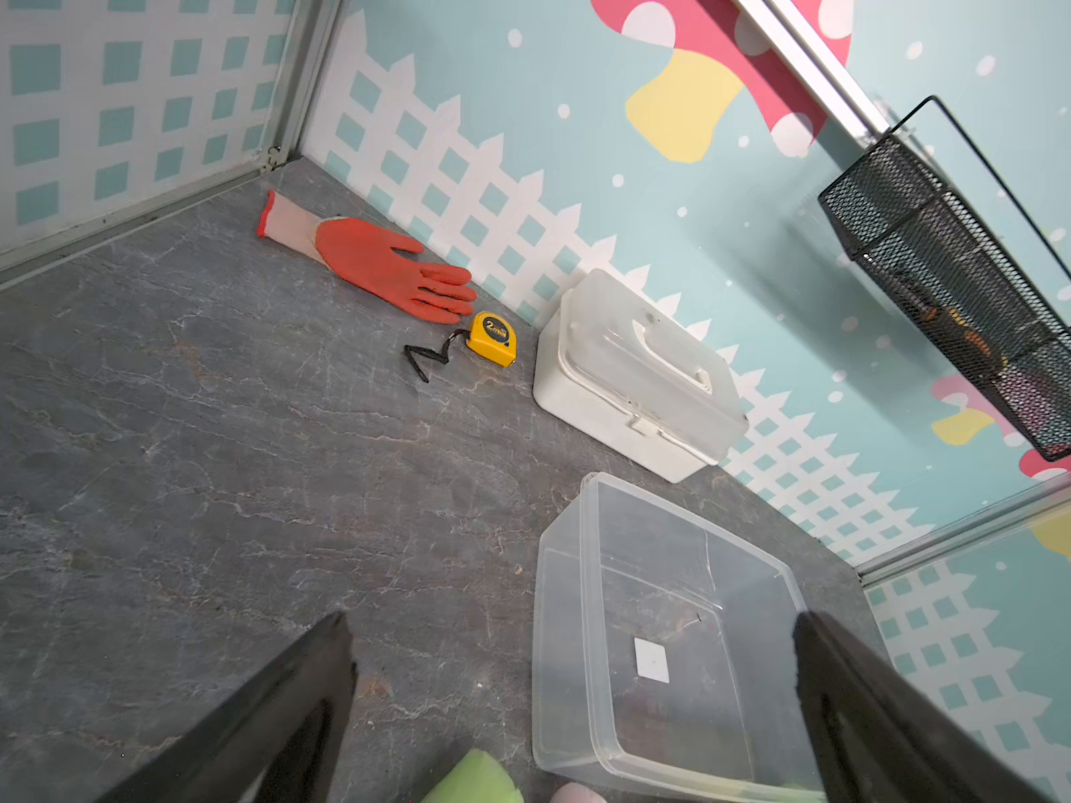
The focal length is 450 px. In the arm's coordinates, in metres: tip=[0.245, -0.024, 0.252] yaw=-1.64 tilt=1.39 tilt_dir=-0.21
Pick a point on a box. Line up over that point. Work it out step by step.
Box: at (557, 555)
Going straight down, the gripper lands: below the picture
Gap right in the picture ≈ 0.137 m
Gap up in the picture ≈ 0.166 m
Picture right, in the arm's axes = (cos(yaw), sin(yaw)) = (cos(-1.64), sin(-1.64)) = (-0.069, -0.998)
Picture up, in the arm's axes = (-sin(yaw), cos(yaw)) = (0.998, -0.069)
Move = gap right × picture right + gap up × picture up = 0.137 × (-0.069, -0.998) + 0.166 × (0.998, -0.069) = (0.156, -0.148) m
New position = tip + move = (0.245, -0.024) + (0.156, -0.148) = (0.401, -0.172) m
Length of the move = √(0.156² + (-0.148)²) = 0.215 m
Lined up before moving (within 0.02 m)? 0.215 ≥ 0.02, so no
